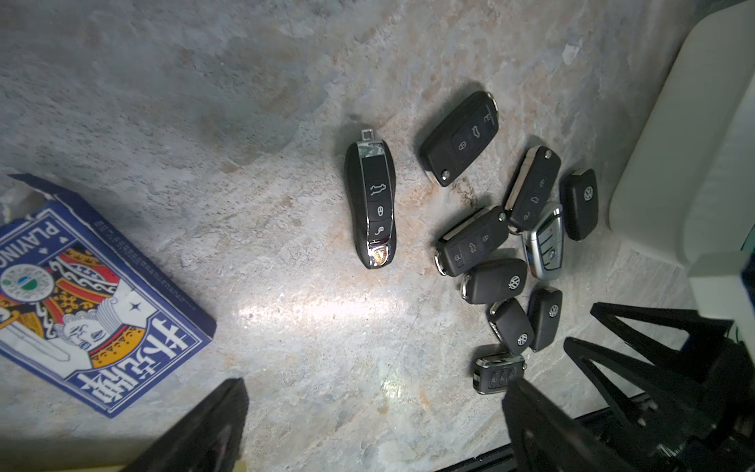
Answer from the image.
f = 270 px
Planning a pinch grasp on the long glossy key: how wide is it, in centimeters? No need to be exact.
approx. 3 cm
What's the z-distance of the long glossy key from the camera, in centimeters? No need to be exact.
approx. 16 cm
